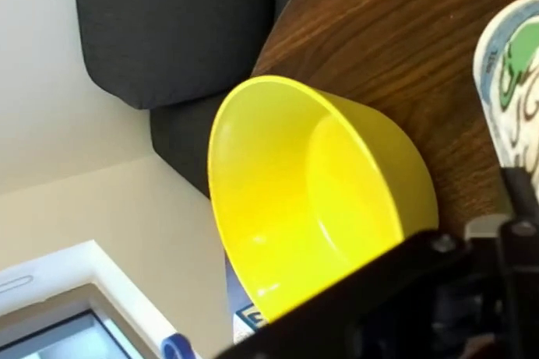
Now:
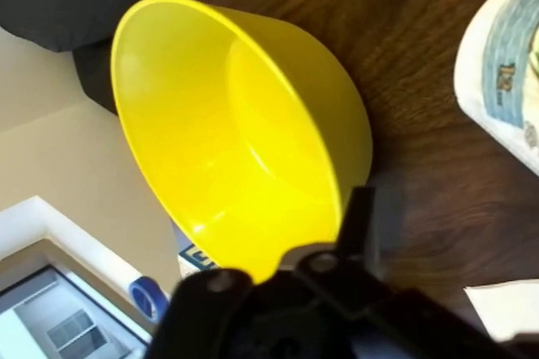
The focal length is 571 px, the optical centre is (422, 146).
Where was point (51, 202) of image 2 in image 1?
[104, 247]
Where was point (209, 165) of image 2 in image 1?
[279, 231]
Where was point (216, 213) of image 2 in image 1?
[278, 278]
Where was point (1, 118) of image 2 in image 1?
[75, 164]
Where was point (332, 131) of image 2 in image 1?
[407, 213]
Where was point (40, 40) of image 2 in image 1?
[126, 96]
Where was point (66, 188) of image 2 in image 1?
[121, 236]
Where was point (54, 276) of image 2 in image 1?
[92, 321]
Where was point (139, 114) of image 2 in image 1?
[226, 177]
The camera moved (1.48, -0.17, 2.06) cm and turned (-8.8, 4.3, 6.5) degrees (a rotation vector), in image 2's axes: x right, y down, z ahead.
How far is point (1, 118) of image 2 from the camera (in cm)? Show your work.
Same point in image 1: (75, 164)
Lens distortion: small
Without the rotation = (75, 164) rotated by (8.8, -4.3, -6.5) degrees = (12, 119)
Parallax in x = 12 - 1 = 11 px
Pixels from centre = 12 - 422 = -410 px
Depth = (focal length * move right - pixels from centre * move ahead) / parallax = (571 * 1.48 - (-410) * 2.06) / 11 = (845.08 - (-844.6)) / 11 = 1689.68 / 11 = 153.6 cm
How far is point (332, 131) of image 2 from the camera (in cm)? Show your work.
Same point in image 1: (407, 213)
Lens distortion: small
Without the rotation = (407, 213) rotated by (8.8, -4.3, -6.5) degrees = (367, 129)
Parallax in x = 367 - 332 = 35 px
Pixels from centre = 367 - 422 = -55 px
Depth = (focal length * move right - pixels from centre * move ahead) / parallax = (571 * 1.48 - (-55) * 2.06) / 35 = (845.08 - (-113.3)) / 35 = 958.38 / 35 = 27.4 cm
